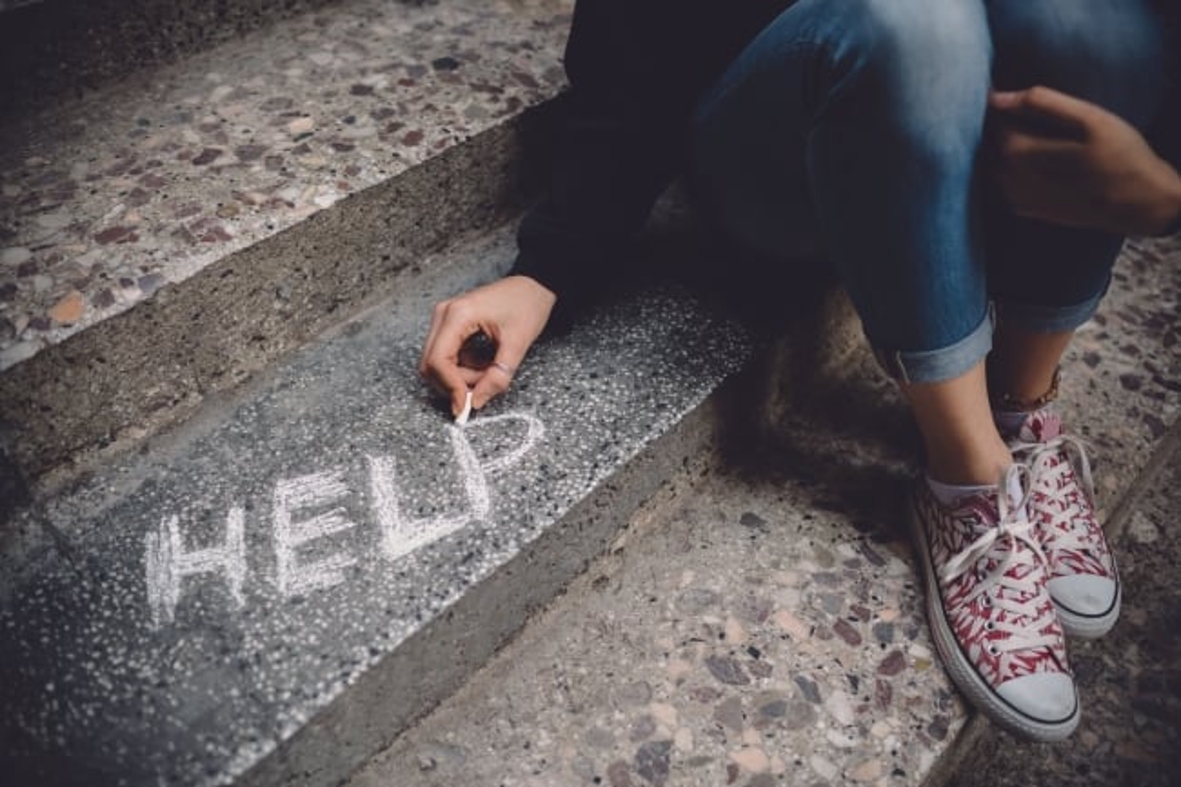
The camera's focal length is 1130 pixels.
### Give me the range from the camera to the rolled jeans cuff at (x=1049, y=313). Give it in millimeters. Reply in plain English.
From the viewpoint of this photo, the rolled jeans cuff at (x=1049, y=313) is 1019 millimeters away.

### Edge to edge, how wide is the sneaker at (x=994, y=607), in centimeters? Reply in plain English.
Side to side, the width of the sneaker at (x=994, y=607) is about 10.7 centimeters.

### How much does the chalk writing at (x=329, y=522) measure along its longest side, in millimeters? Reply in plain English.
At its longest, the chalk writing at (x=329, y=522) measures roughly 352 millimeters.

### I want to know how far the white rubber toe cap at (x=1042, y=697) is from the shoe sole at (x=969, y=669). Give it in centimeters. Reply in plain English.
The vector from the white rubber toe cap at (x=1042, y=697) to the shoe sole at (x=969, y=669) has a length of 6.1 centimeters.

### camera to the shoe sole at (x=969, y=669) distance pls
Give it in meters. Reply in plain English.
The z-distance from the camera to the shoe sole at (x=969, y=669) is 0.971 meters.

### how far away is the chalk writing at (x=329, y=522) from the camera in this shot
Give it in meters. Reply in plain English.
Along the camera's viewing axis, the chalk writing at (x=329, y=522) is 0.942 meters out.

